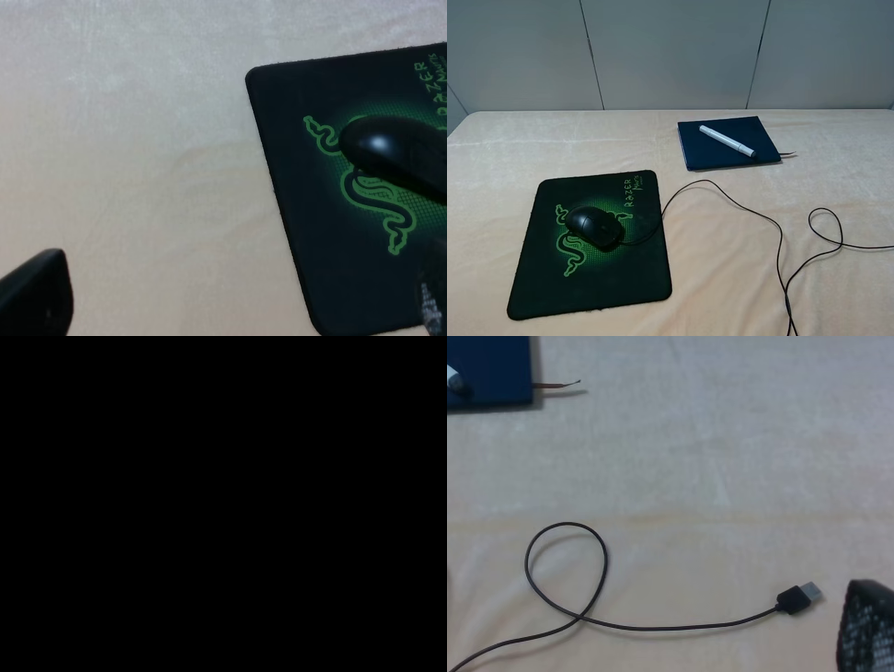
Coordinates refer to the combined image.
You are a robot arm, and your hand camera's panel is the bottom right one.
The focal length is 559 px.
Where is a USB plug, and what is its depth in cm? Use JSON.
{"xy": [798, 594], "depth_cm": 39.1}
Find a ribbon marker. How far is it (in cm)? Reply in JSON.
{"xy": [556, 385], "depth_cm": 52.4}
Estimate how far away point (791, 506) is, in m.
0.453
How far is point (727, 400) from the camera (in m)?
0.528
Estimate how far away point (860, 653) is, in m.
0.105
